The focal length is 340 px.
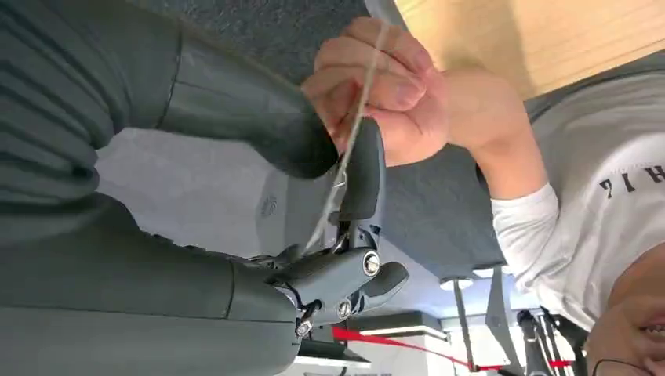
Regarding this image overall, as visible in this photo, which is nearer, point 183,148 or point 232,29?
point 232,29

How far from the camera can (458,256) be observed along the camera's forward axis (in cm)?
300.8

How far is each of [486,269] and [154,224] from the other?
2.979 meters

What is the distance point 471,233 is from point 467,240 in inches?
5.35

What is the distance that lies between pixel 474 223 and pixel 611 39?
7.187ft

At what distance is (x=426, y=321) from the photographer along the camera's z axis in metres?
4.648

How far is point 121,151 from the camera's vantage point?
1.892 metres

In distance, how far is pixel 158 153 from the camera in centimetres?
189.2

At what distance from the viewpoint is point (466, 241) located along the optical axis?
2.720m

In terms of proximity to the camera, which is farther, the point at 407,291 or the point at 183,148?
the point at 407,291

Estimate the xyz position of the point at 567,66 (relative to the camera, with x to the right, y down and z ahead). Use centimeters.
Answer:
(31.0, -16.4, 44.5)

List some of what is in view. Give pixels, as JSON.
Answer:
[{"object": "card", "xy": [349, 150]}]

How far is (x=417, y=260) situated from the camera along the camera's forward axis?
311.3 cm

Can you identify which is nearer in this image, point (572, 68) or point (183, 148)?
point (572, 68)

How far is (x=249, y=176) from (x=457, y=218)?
1454 millimetres

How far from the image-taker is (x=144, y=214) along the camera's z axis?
8.333 ft

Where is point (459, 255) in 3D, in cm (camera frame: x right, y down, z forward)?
(111.7, 57.6, 298.3)

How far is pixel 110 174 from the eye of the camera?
2.088m
